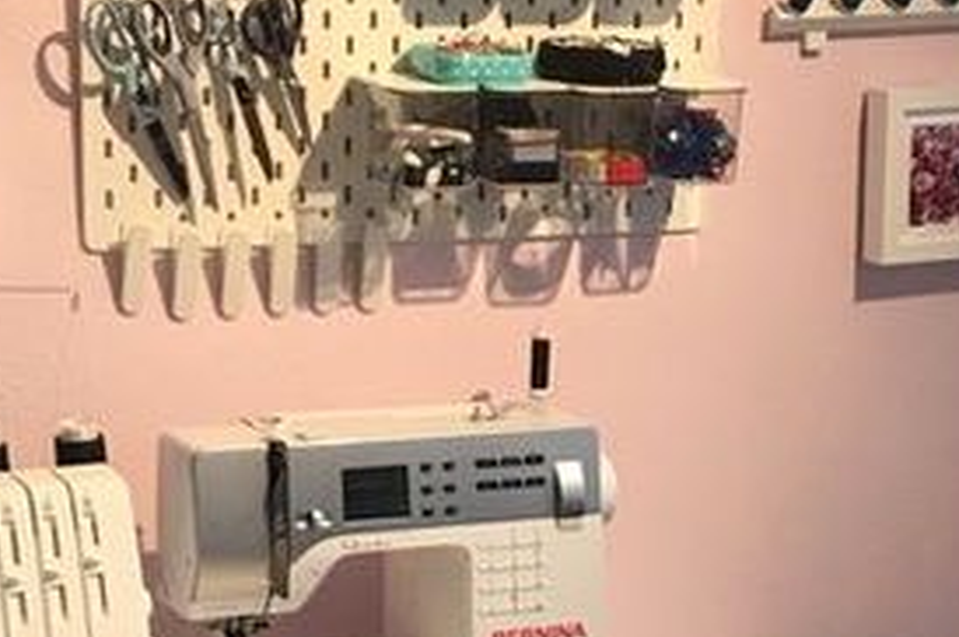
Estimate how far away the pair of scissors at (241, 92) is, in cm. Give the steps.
Opposite edges: (217, 7), (274, 182)
True size across the line of sight ≈ 14.9 cm
Apparent size = sqrt((274 - 217)^2 + (182 - 7)^2) = 184 px
Focal length ≈ 2840 px
Depth = focal length * true size / apparent size = 2840 * 14.9 / 184 = 230.0 cm
